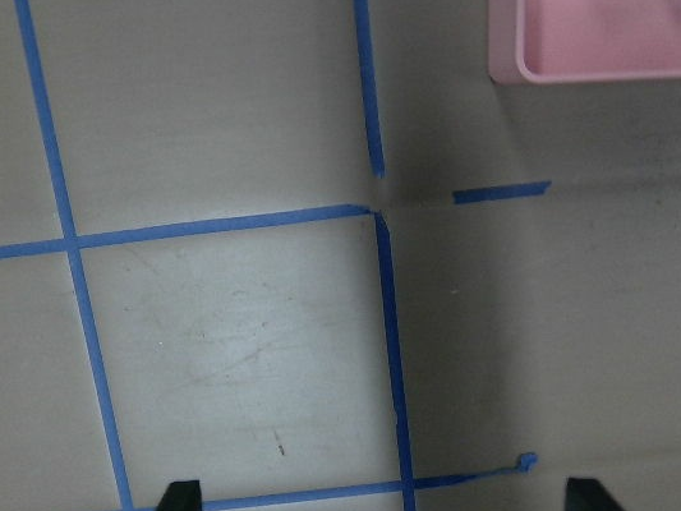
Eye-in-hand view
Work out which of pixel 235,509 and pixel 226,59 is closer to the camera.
Should be pixel 226,59.
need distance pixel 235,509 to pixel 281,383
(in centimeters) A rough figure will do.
The distance is about 12 centimeters.
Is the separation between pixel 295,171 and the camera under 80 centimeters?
yes
